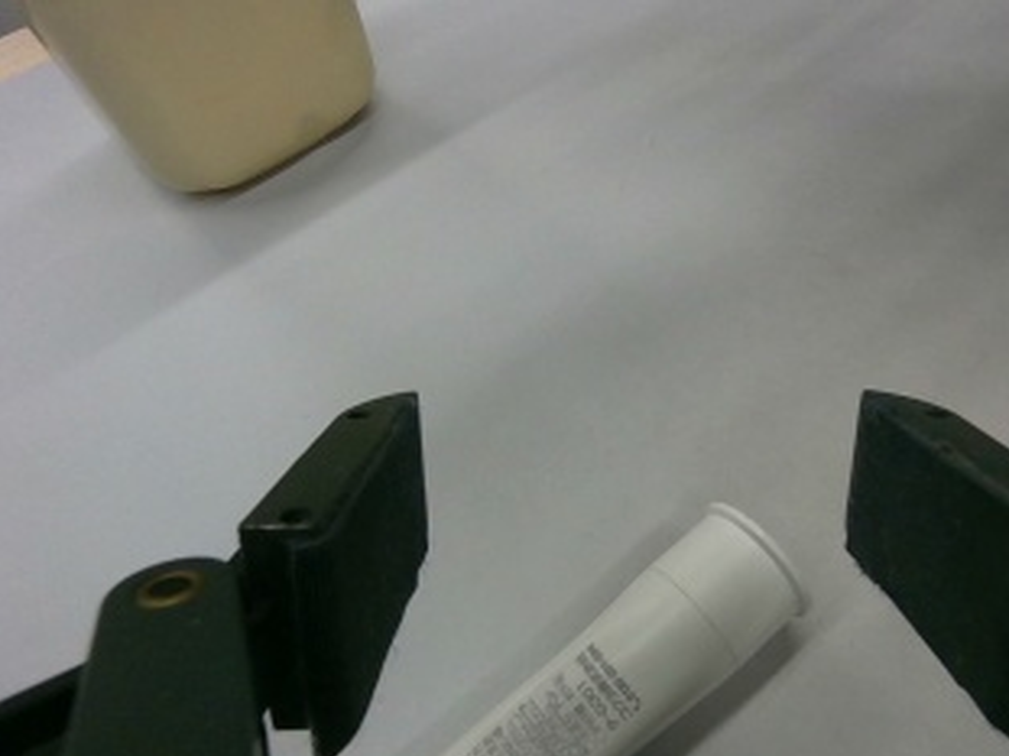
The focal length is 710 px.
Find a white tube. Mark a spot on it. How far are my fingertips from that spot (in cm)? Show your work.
Where the fingertips would meet: at (640, 436), depth ≈ 11.4 cm
White tube: at (631, 666), depth ≈ 12.0 cm
Ahead = object depth − fingertip depth = 12.0 − 11.4 = 0.6 cm
Right of the fingertips ≈ -0.1 cm
Down from the fingertips ≈ 4.0 cm
Distance = √(ahead² + right² + down²) = √(0.6² + (-0.1)² + 4.0²) = 4.0 cm
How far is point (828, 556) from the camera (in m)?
0.150
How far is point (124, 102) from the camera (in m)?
0.198
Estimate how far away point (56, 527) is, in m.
0.169
